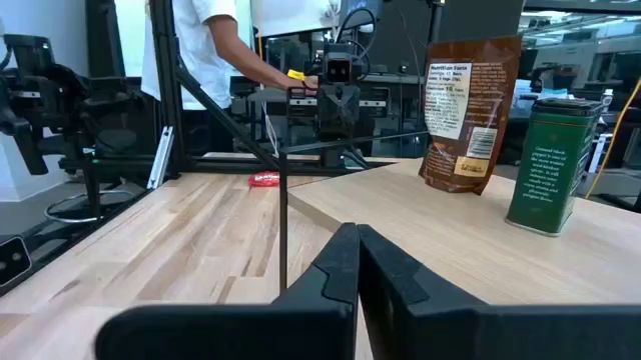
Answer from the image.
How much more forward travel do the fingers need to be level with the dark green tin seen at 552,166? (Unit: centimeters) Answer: Roughly 12.1 cm.
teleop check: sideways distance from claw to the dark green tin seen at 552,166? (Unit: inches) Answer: Right: 5.8 in.
